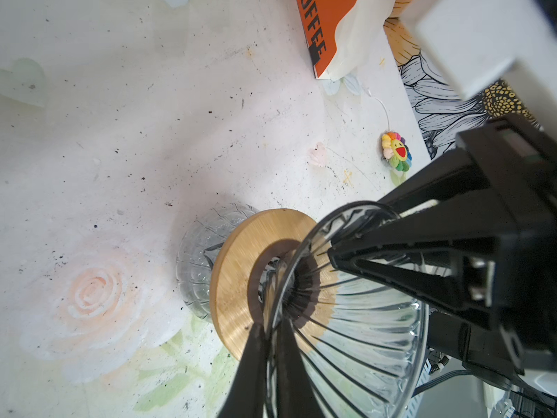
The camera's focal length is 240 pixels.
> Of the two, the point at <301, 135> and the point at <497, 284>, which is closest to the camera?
point at <497, 284>
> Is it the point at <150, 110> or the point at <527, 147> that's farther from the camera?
point at <150, 110>
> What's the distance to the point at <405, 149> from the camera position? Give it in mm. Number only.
429
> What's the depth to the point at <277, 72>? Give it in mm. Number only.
298
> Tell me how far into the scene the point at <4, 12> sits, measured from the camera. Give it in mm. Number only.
162
